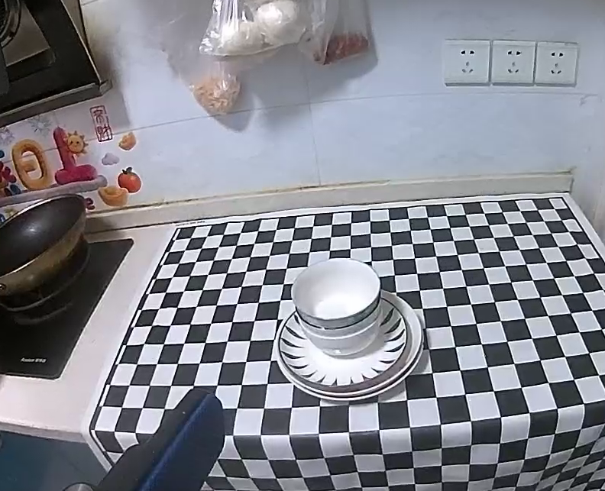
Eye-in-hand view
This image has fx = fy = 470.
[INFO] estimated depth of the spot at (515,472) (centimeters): 61.5
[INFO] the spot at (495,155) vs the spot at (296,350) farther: spot at (495,155)
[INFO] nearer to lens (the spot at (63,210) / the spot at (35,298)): spot at (35,298)
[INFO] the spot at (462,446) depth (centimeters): 57.9
